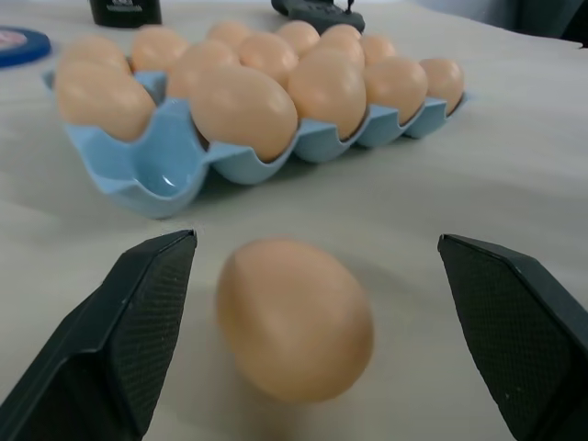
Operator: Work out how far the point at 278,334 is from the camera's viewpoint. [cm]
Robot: The point at 278,334 has a depth from the camera of 9cm.
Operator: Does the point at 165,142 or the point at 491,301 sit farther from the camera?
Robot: In this photo, of the point at 165,142 and the point at 491,301, the more distant one is the point at 165,142.
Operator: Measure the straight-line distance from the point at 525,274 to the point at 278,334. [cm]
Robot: As the crow flies, the point at 525,274 to the point at 278,334 is 6cm.
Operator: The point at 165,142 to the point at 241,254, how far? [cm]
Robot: From the point at 165,142 to the point at 241,254 it is 9cm.
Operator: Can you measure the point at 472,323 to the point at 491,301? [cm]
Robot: Between the point at 472,323 and the point at 491,301, the distance is 1cm.
